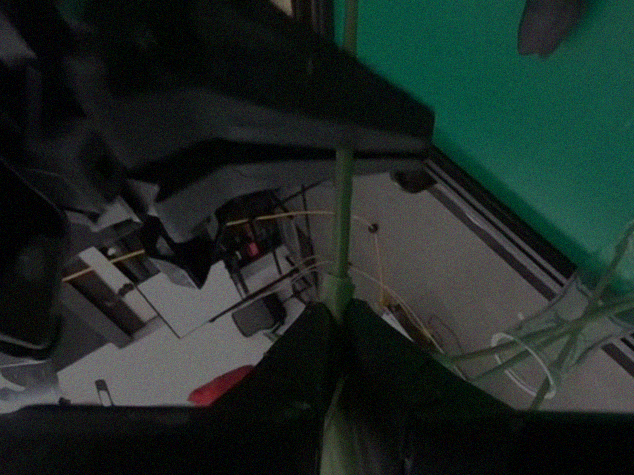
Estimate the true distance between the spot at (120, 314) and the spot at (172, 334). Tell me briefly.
Close to 78.1 centimetres.
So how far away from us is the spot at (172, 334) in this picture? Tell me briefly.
Looks like 618.9 centimetres.
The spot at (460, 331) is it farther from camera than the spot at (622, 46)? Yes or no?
yes
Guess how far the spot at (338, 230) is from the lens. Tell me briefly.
10.5 centimetres from the camera.
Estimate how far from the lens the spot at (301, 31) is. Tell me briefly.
10.7 centimetres, roughly.
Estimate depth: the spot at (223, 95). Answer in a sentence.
Its depth is about 9.5 centimetres.
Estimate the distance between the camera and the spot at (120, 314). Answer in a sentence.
The depth is 589.0 centimetres.
